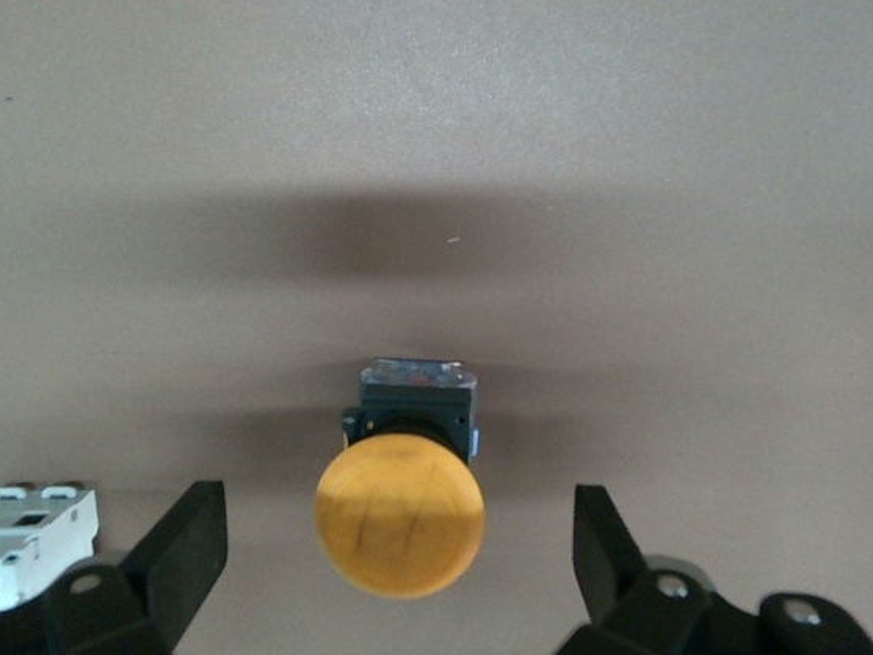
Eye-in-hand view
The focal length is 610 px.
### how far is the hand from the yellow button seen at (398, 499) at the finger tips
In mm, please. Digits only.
33

